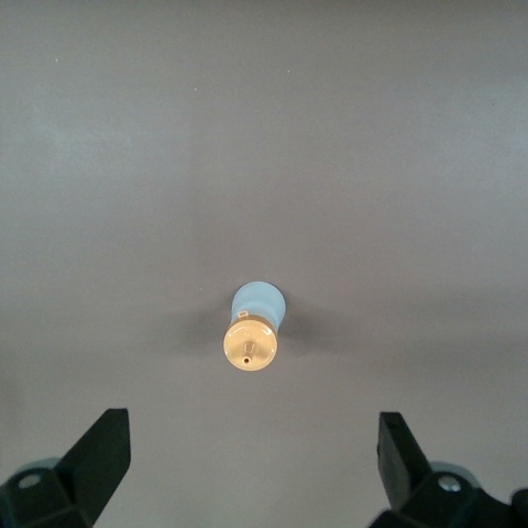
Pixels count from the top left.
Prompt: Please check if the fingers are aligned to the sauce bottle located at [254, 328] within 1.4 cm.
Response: no

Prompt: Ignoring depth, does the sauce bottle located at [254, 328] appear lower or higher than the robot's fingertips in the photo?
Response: higher

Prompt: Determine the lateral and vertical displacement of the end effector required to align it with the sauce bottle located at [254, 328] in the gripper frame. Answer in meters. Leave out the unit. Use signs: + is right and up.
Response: (-0.017, -0.030)

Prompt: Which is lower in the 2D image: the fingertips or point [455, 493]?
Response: point [455, 493]

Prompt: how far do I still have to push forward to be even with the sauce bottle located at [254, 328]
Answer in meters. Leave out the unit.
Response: 0.250

